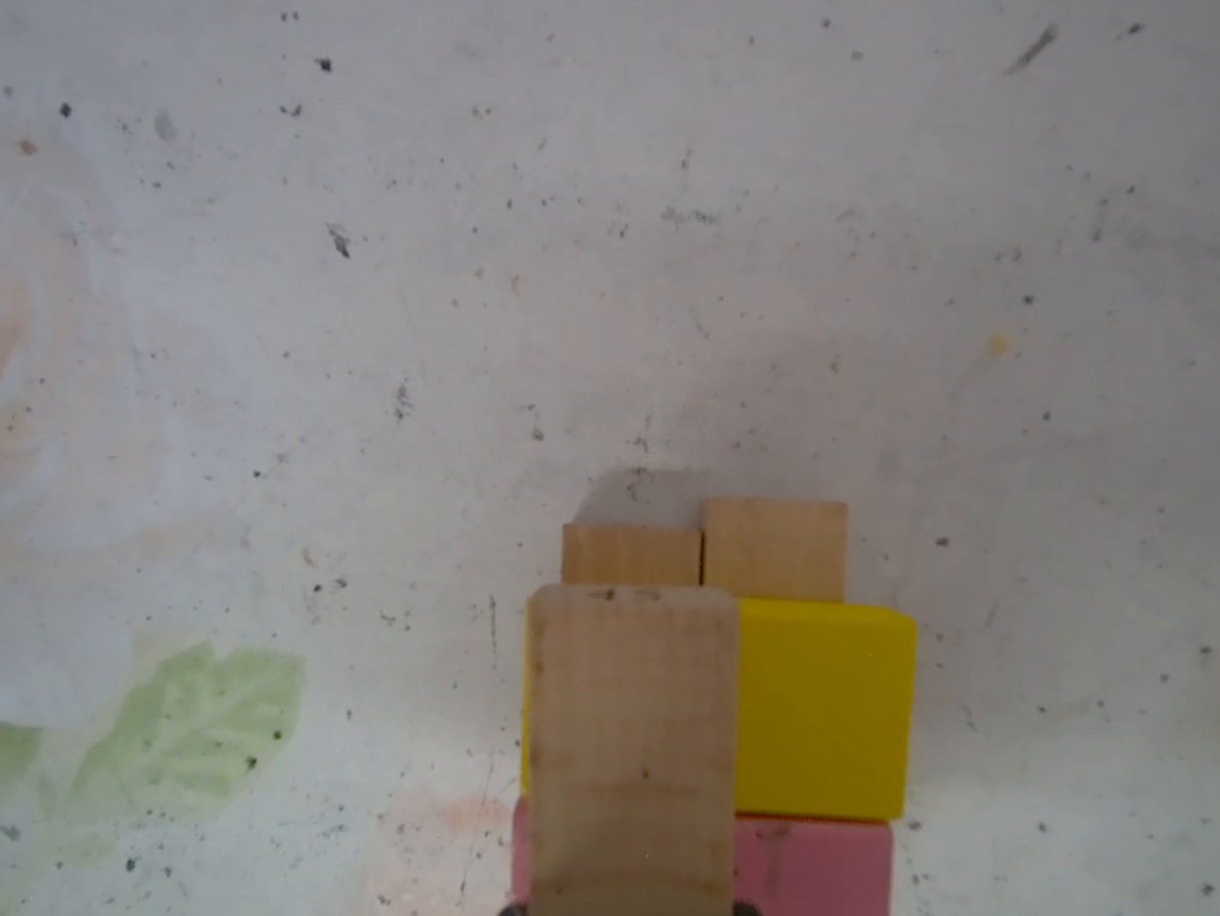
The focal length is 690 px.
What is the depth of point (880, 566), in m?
0.133
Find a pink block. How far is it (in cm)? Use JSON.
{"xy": [813, 870], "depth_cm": 10.7}
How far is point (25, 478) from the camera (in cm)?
13.7
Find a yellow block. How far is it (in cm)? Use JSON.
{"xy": [827, 657], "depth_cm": 10.5}
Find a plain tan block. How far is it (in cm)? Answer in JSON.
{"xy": [772, 543], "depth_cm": 11.9}
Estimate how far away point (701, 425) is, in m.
0.133
